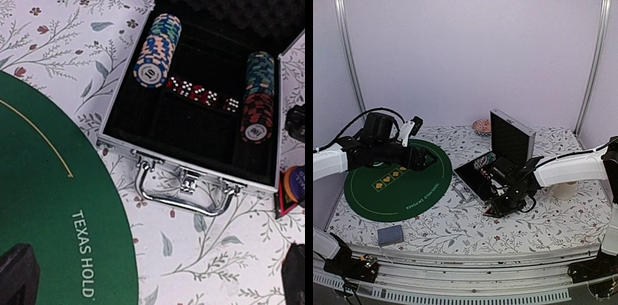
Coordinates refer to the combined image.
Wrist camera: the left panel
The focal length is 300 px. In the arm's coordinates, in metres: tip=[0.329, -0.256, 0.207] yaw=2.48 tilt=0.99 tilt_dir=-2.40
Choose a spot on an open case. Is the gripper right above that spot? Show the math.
Open case: pixel (188, 165)
Where the gripper would land: (108, 267)
Gap right in the picture: about 0.072 m
Gap up in the picture: about 0.102 m
Picture right, in the arm's axes = (cos(yaw), sin(yaw)) = (cos(2.48), sin(2.48)) = (-0.789, 0.614)
Picture up, in the arm's axes = (-sin(yaw), cos(yaw)) = (-0.614, -0.789)
Move = gap right * picture right + gap up * picture up = 0.072 * (-0.789, 0.614) + 0.102 * (-0.614, -0.789) = (-0.119, -0.036) m
New position = tip + move = (0.329, -0.256) + (-0.119, -0.036) = (0.210, -0.292) m
Length of the move = sqrt((-0.119)^2 + (-0.036)^2) = 0.124 m
Lined up (within 0.02 m)? 0.124 >= 0.02, so no
